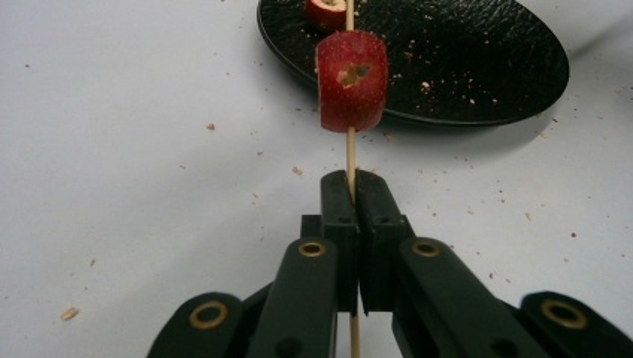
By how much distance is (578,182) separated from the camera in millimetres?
176

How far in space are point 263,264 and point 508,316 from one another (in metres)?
0.098

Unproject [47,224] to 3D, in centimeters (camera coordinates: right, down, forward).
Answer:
(-11.3, 1.9, 13.4)

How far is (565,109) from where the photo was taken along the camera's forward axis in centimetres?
21.5

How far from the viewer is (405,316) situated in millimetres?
72

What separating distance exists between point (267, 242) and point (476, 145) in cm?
13.1

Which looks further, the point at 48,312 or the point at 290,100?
the point at 290,100

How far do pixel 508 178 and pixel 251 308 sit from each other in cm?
16.0

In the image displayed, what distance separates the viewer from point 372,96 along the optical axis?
0.086 metres

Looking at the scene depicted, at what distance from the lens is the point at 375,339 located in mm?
115

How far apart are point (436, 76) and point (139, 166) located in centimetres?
18.0

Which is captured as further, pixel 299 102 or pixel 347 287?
pixel 299 102

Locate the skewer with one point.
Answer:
[351, 152]

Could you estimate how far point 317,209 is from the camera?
15.0 centimetres

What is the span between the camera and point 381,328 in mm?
117

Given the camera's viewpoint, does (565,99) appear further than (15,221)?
Yes

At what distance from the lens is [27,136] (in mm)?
161

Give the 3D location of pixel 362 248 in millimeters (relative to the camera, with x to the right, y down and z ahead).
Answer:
(12, 18, 84)

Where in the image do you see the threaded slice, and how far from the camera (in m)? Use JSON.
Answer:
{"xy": [353, 81], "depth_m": 0.082}
